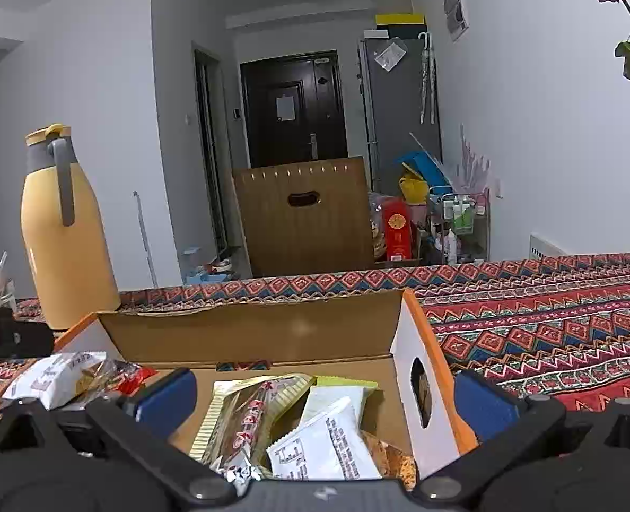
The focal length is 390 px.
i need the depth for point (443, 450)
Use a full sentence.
Point (443, 450) sits 0.18 meters from the camera.
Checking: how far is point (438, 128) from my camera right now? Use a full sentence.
The estimated depth of point (438, 128) from the camera is 2.81 meters.
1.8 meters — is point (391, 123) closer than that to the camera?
No
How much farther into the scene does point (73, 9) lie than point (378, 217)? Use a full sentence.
The distance from the camera to point (73, 9) minus the distance to point (378, 217) comes out to 0.40 meters.
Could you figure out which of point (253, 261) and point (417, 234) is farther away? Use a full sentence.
Out of point (253, 261) and point (417, 234), the one further from the camera is point (417, 234).
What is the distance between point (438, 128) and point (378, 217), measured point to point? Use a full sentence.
The distance of point (438, 128) from point (378, 217) is about 1.39 meters.
